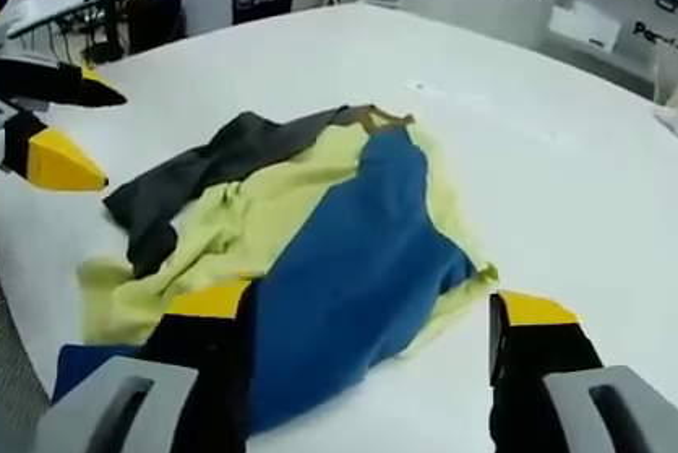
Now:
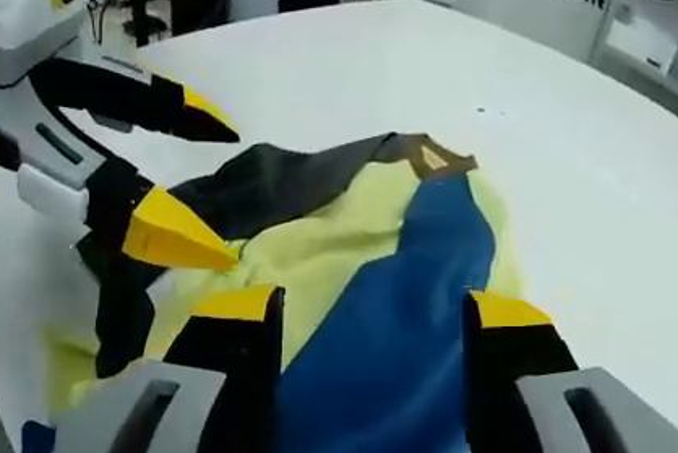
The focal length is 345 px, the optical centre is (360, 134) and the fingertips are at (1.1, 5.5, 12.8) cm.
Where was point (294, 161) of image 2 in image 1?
[271, 126]
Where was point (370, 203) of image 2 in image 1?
[333, 151]
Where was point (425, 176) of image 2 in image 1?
[373, 131]
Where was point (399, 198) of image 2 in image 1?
[355, 147]
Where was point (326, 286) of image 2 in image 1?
[303, 205]
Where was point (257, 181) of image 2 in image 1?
[245, 137]
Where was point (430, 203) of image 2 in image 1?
[379, 148]
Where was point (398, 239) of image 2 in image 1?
[356, 174]
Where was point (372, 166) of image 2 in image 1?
[331, 128]
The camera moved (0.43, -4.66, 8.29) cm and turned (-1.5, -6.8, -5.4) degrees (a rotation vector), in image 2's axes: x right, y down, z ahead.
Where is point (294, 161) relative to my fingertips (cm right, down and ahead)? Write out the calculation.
Match in image 1: (271, 126)
Lens distortion: small
With the camera's turn undone = (271, 126) rotated by (1.5, 6.8, 5.4) degrees = (315, 111)
Parallax in y = 111 − 161 = -50 px
Pixels from centre = 111 − 134 = -23 px
Depth = (focal length × move down − pixels from centre × move ahead) ÷ parallax = (345 × (-4.66) − (-23) × 8.29) ÷ (-50) = (-1607.7 − (-190.67)) ÷ (-50) = -1417.03 ÷ (-50) = 28.3 cm
Right of the camera = (x − centre x) × depth ÷ focal length = (294 − 360) × 28.3 ÷ 345 = -5.4 cm
Down from the camera = (y − centre y) × depth ÷ focal length = (161 − 134) × 28.3 ÷ 345 = 2.2 cm
Offset = (right, down, depth) − fingertips = (-5.4, 2.2, 28.3) − (1.1, 5.5, 12.8) = (-6.5, -3.3, 15.5) cm
Would the fingertips close on that exact spot? no
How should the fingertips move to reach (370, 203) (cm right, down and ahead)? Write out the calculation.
Match in image 1: (333, 151)
Lens distortion: small
With the camera's turn undone = (333, 151) rotated by (1.5, 6.8, 5.4) degrees = (373, 141)
Parallax in y = 141 − 203 = -62 px
Pixels from centre = 141 − 134 = 7 px
Depth = (focal length × move down − pixels from centre × move ahead) ÷ parallax = (345 × (-4.66) − 7 × 8.29) ÷ (-62) = (-1607.7 − 58.03) ÷ (-62) = -1665.73 ÷ (-62) = 26.9 cm
Right of the camera = (x − centre x) × depth ÷ focal length = (370 − 360) × 26.9 ÷ 345 = 0.8 cm
Down from the camera = (y − centre y) × depth ÷ focal length = (203 − 134) × 26.9 ÷ 345 = 5.4 cm
Offset = (right, down, depth) − fingertips = (0.8, 5.4, 26.9) − (1.1, 5.5, 12.8) = (-0.3, -0.1, 14.1) cm
Would the fingertips close on that exact spot? no
